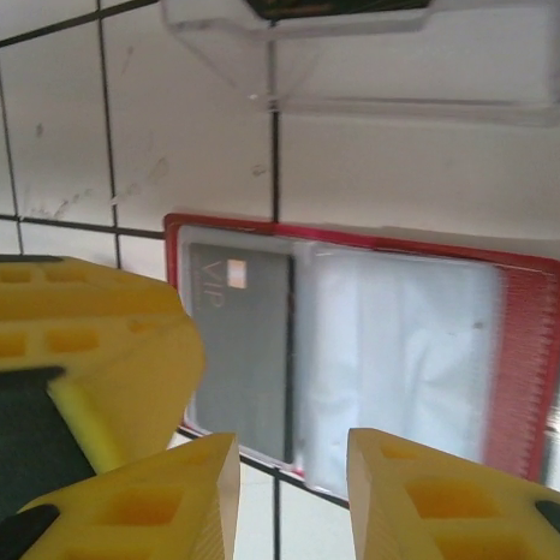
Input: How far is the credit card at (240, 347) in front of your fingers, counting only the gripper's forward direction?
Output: 99 millimeters
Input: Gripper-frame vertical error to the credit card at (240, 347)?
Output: 43 millimeters down
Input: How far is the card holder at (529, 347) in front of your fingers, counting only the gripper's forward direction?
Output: 46 millimeters
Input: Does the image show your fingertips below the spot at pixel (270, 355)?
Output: yes
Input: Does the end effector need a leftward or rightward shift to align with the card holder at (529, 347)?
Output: right
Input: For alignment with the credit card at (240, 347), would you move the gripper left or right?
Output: left
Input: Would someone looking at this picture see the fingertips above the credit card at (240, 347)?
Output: no
